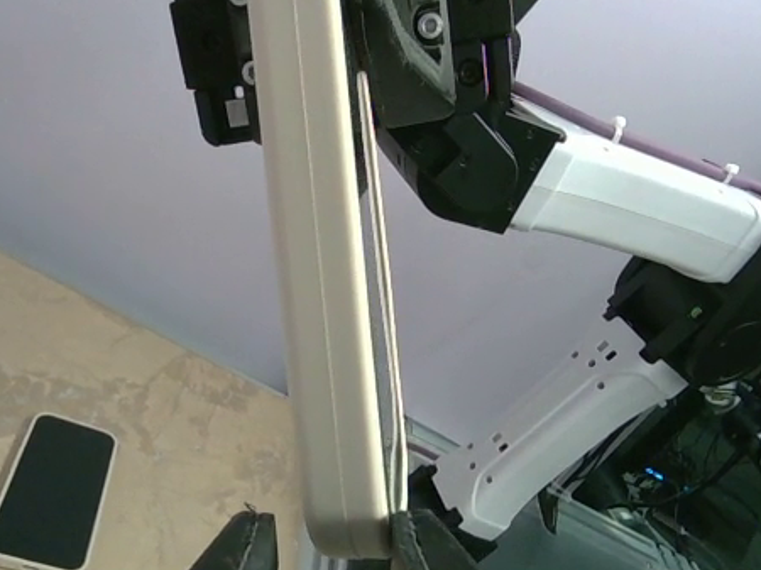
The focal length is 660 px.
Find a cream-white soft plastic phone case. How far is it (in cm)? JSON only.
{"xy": [352, 481], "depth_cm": 9.0}
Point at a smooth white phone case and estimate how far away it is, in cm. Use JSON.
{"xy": [14, 564], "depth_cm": 45.8}
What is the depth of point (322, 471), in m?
0.090
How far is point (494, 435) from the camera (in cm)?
51.3
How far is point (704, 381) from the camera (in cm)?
44.1
